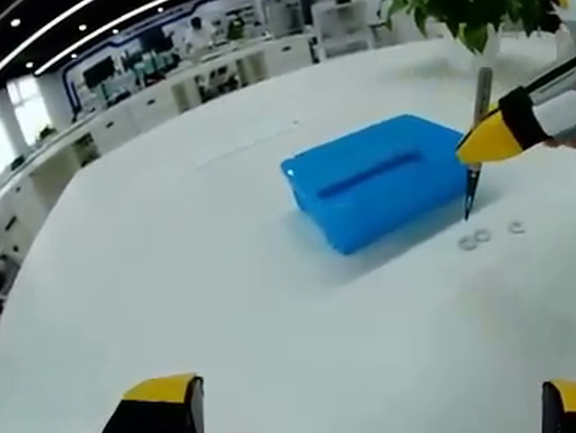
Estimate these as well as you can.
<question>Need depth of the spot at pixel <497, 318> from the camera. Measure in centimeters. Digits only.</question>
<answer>18.0</answer>
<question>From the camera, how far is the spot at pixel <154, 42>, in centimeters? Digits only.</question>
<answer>462.6</answer>
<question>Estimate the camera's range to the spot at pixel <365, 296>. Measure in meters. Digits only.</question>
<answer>0.238</answer>
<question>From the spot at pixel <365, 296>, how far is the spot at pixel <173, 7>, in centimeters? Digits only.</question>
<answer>588.4</answer>
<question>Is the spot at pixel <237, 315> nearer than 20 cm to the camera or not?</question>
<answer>no</answer>
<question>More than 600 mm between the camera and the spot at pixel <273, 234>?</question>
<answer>no</answer>
